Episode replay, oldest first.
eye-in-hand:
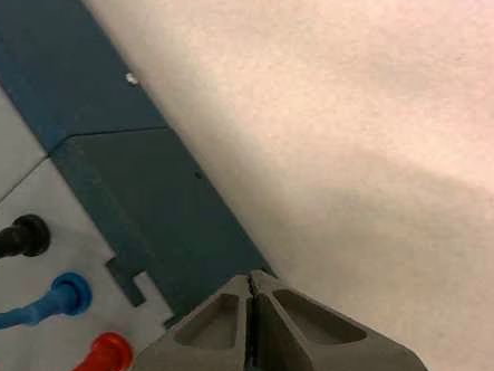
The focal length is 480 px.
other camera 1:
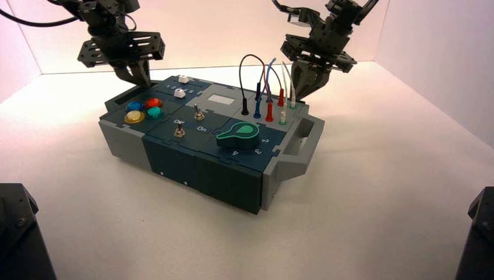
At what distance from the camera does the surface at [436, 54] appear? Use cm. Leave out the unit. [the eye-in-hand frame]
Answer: 18.8
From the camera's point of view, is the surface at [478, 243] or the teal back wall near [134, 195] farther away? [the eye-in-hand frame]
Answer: surface at [478, 243]
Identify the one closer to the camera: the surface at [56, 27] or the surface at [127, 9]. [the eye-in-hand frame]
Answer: surface at [56, 27]
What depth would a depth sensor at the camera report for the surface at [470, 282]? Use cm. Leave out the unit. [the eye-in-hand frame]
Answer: 19.5
